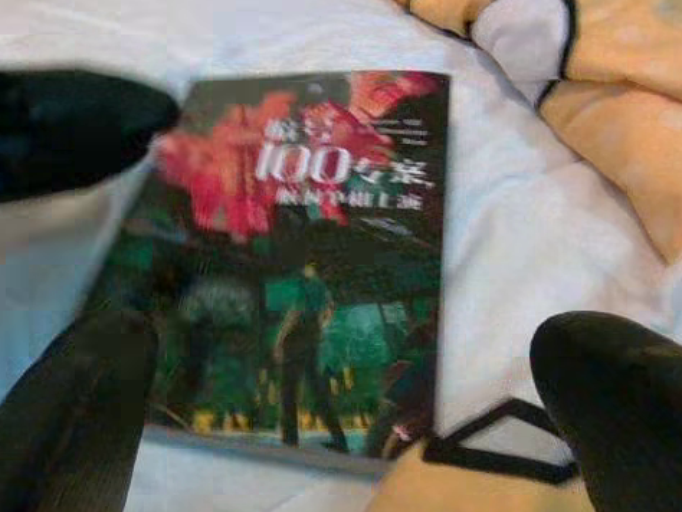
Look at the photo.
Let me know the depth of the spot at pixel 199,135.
Estimated at 0.290 m.
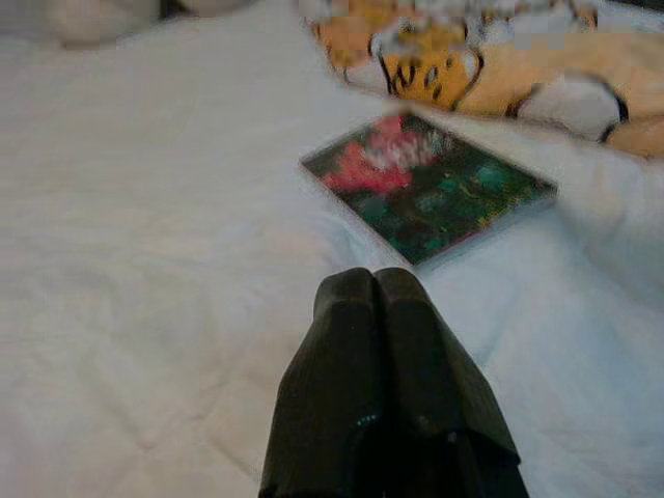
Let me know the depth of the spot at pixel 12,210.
Estimated at 0.462 m.
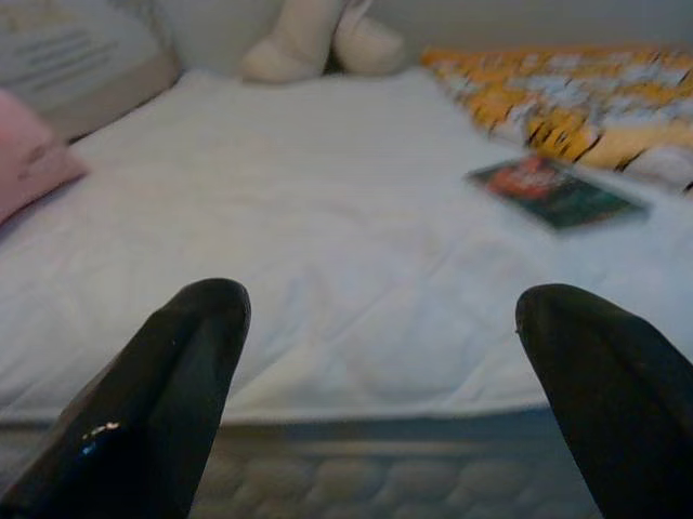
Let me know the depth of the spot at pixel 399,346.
Estimated at 0.384 m.
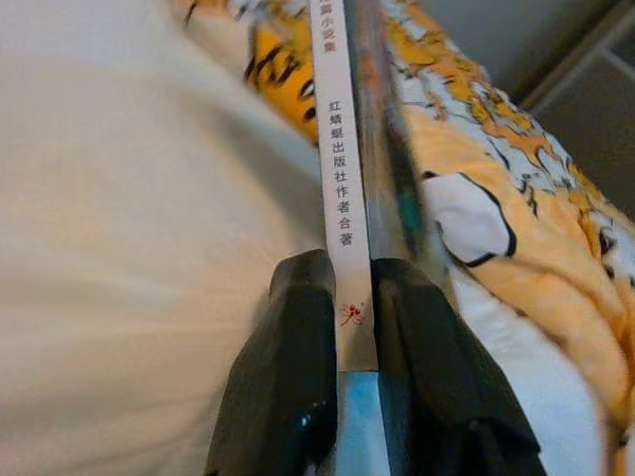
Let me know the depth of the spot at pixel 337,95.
Estimated at 0.106 m.
